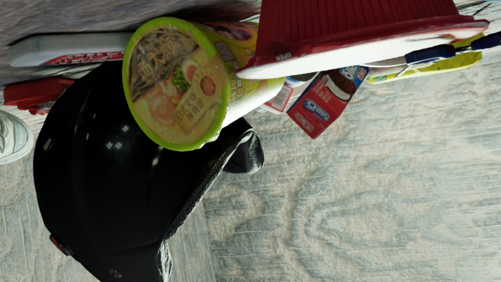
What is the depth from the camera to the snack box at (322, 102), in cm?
94.8
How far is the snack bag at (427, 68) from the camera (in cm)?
123.4
